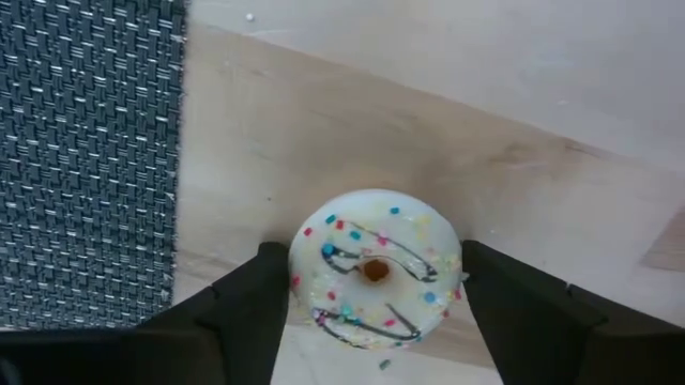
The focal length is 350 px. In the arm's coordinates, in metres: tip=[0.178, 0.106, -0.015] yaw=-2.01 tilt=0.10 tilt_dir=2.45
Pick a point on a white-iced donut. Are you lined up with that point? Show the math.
White-iced donut: pixel (374, 268)
Where the gripper would land: (377, 257)
Offset right in the picture ≈ -0.002 m
Offset up in the picture ≈ 0.008 m (measured in the arm's xy plane; from this camera angle, the point appears below the landing spot)
Picture right, in the arm's axes = (cos(yaw), sin(yaw)) = (cos(-2.01), sin(-2.01)) = (-0.425, -0.905)
Picture up, in the arm's axes = (-sin(yaw), cos(yaw)) = (0.905, -0.425)
Move = offset right × picture right + offset up × picture up = -0.002 × (-0.425, -0.905) + 0.008 × (0.905, -0.425) = (0.008, -0.002) m
New position = tip + move = (0.178, 0.106) + (0.008, -0.002) = (0.186, 0.104) m
Length of the move = √(0.008² + (-0.002)²) = 0.008 m
Lined up (within 0.02 m)? 0.008 < 0.02, so yes
